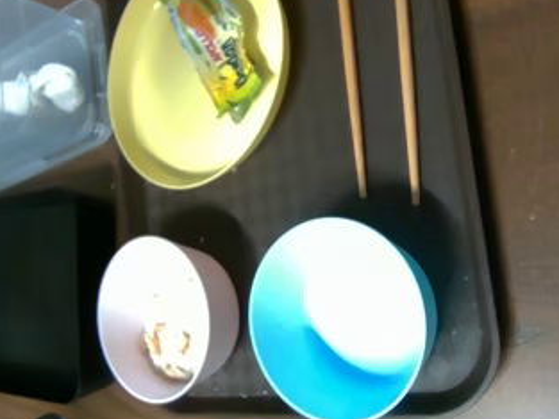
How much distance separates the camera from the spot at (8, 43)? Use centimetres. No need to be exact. 53 centimeters
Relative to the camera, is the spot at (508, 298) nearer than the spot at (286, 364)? yes
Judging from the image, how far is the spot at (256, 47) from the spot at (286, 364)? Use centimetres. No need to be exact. 23 centimeters
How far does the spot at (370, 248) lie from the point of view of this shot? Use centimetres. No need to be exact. 35 centimeters
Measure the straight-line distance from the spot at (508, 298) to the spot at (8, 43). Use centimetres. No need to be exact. 46 centimeters
